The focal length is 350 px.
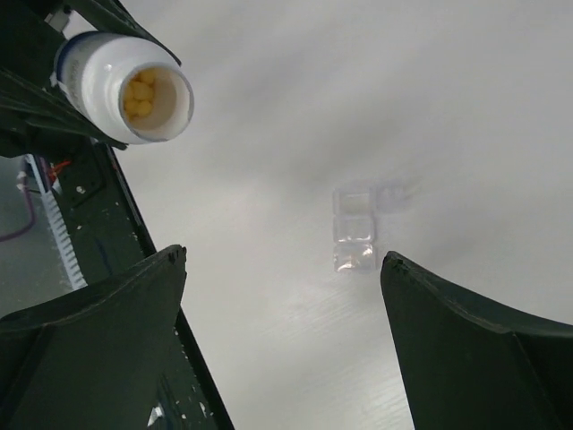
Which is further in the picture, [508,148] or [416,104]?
[416,104]

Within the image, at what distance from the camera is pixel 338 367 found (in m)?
0.35

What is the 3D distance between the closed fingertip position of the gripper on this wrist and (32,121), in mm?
193

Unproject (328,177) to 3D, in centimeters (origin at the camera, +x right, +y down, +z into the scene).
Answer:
(4.4, -4.0, 38.4)

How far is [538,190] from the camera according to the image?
1.037 feet

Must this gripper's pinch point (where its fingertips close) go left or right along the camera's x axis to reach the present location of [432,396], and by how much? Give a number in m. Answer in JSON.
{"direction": "right", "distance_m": 0.042}

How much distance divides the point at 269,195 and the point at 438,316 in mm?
322

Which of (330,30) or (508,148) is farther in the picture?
(330,30)

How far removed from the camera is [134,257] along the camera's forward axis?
45.5 centimetres

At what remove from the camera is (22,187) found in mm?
534

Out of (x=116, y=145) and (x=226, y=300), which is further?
(x=226, y=300)

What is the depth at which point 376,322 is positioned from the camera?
1.144 feet

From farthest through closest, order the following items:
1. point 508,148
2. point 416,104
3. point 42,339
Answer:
point 416,104 → point 508,148 → point 42,339

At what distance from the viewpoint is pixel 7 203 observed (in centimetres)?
55.1

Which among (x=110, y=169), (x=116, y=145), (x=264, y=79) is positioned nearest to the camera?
(x=116, y=145)

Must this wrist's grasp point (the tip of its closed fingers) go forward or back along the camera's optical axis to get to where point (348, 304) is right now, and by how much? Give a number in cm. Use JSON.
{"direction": "forward", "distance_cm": 21.0}

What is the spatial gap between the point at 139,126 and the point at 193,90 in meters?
0.33

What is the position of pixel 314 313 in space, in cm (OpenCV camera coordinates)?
(2.8, 10.4, 37.0)

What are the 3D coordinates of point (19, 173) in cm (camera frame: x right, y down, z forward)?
(-42.3, -6.5, 54.6)

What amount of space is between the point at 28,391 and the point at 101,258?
0.46 m

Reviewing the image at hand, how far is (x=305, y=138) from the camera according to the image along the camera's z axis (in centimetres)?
39.8

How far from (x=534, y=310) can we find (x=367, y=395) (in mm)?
172

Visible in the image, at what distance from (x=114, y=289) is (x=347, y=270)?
0.29 m

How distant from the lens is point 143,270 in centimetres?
11.3

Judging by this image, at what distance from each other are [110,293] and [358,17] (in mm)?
410

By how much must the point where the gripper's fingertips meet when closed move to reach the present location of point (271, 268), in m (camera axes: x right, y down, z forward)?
(-0.015, 0.042, 0.243)

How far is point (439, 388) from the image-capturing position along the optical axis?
9.0 cm
